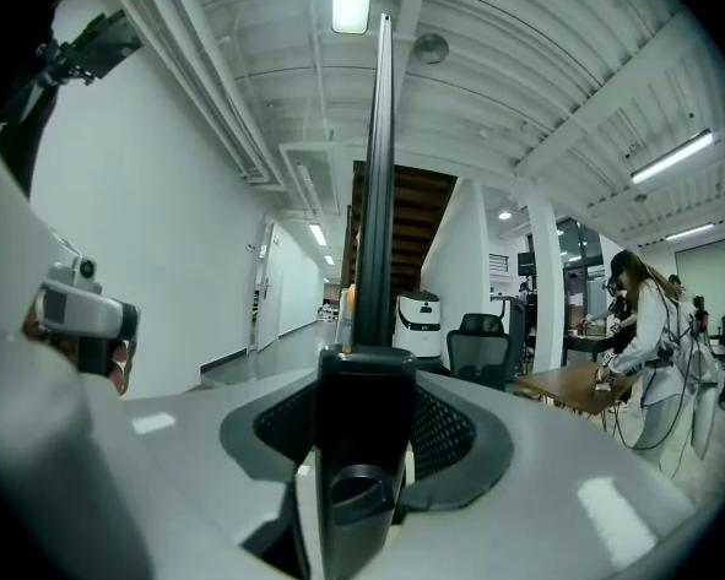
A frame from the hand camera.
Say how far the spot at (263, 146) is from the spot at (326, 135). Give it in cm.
Approximately 65 cm.
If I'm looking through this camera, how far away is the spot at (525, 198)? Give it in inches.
About 68 in.
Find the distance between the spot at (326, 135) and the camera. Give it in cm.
Around 140 cm.
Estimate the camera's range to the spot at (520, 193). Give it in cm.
Close to 167 cm.
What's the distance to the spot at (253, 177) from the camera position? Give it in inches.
Maybe 76 in.
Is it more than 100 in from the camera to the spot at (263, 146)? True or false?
False
